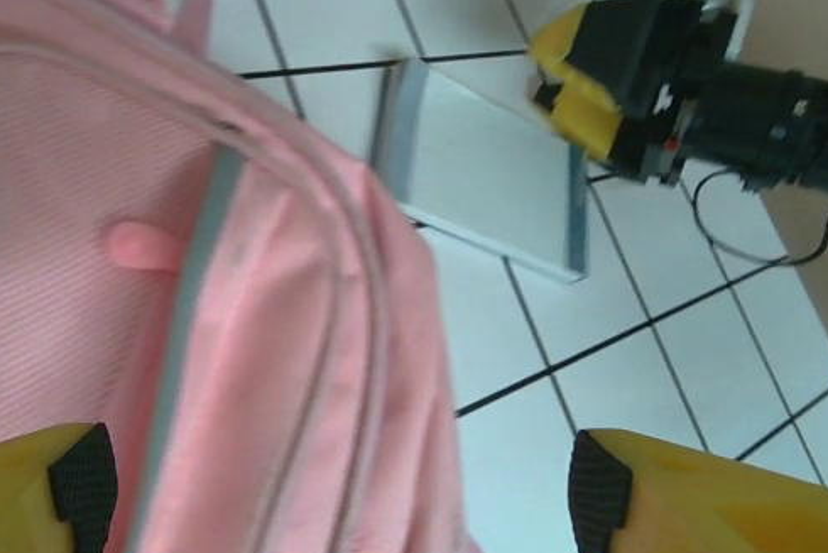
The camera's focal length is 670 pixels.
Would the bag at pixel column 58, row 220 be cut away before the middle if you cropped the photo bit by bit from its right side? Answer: no
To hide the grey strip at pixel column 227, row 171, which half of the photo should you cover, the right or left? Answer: left
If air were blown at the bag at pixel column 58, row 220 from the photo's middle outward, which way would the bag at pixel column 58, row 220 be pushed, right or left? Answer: left
